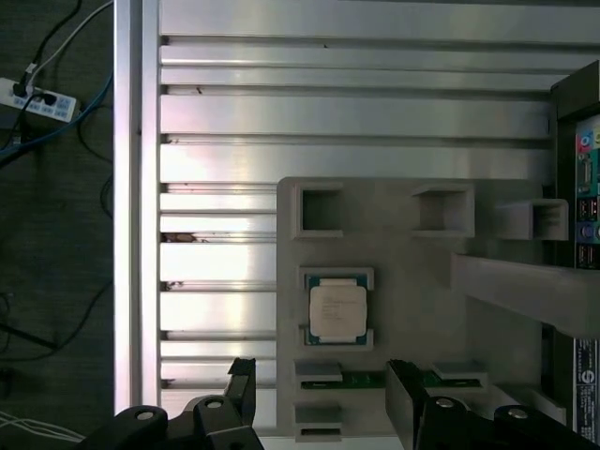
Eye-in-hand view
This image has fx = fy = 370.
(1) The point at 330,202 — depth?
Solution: 29.5 cm
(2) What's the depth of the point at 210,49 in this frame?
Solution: 29.8 cm
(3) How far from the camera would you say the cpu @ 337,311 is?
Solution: 28.1 cm
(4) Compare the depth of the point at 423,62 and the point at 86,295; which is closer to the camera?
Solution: the point at 423,62
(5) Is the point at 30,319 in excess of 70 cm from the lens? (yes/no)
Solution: yes
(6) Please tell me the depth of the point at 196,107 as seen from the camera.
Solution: 29.7 cm
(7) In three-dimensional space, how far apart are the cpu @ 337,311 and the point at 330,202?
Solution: 8.5 cm
